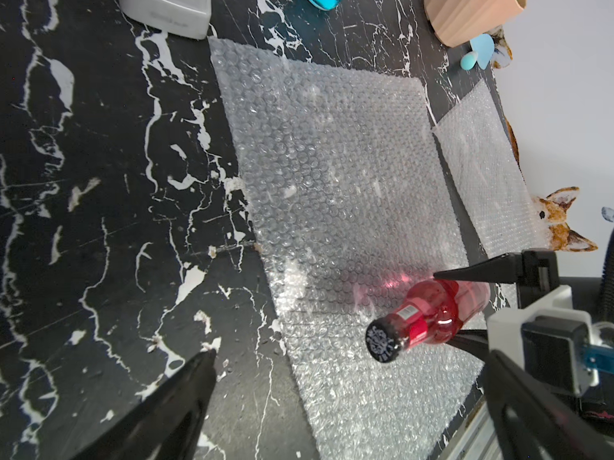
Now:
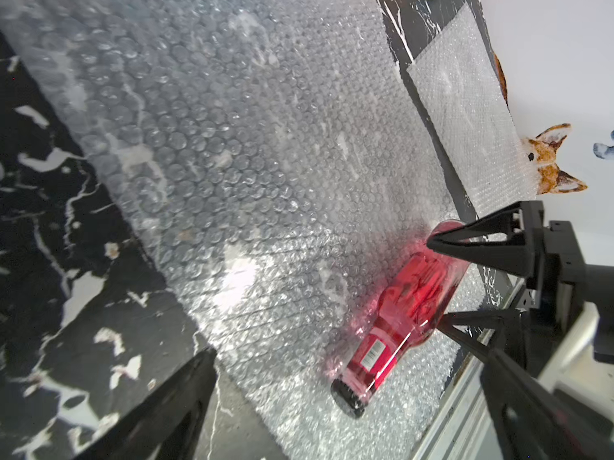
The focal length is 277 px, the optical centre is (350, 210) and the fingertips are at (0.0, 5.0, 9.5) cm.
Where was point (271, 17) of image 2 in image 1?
[331, 87]
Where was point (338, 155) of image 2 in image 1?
[373, 198]
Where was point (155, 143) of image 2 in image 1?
[247, 176]
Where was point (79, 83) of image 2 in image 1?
[206, 131]
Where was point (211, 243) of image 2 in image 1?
[277, 257]
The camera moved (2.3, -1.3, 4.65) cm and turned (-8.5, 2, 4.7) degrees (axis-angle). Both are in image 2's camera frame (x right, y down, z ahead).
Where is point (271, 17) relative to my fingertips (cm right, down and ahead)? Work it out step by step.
Match in image 1: (331, 87)
Lens distortion: small
Corrected for the turn = (331, 87) rotated by (8.5, -2, -4.7) degrees = (307, 36)
Shift in x = 307 - 271 = 36 px
Pixels from centre = 307 - 350 = -43 px
Depth = (focal length * move right - pixels from centre * move ahead) / shift = (277 * 2.3 - (-43) * 4.65) / 36 = (637.1 - (-199.95)) / 36 = 837.05 / 36 = 23.3 cm
Right of the camera: about -6.6 cm
Down from the camera: about -15.3 cm
From the fingertips = (right, down, depth) - fingertips = (-6.6, -15.3, 23.3) - (0.0, 5.0, 9.5) = (-6.6, -20.3, 13.8) cm
Between the fingers? no
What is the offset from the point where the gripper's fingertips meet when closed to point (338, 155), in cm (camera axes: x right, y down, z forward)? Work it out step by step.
Match in image 1: (373, 198)
Lens distortion: small
Corrected for the turn = (373, 198) rotated by (8.5, -2, -4.7) degrees = (361, 155)
Shift in x = 361 - 338 = 23 px
Pixels from centre = 361 - 350 = 11 px
Depth = (focal length * move right - pixels from centre * move ahead) / shift = (277 * 2.3 - 11 * 4.65) / 23 = (637.1 - 51.15) / 23 = 585.95 / 23 = 25.5 cm
Right of the camera: about -1.1 cm
Down from the camera: about -4.7 cm
From the fingertips = (right, down, depth) - fingertips = (-1.1, -4.7, 25.5) - (0.0, 5.0, 9.5) = (-1.1, -9.7, 16.0) cm
Between the fingers? no
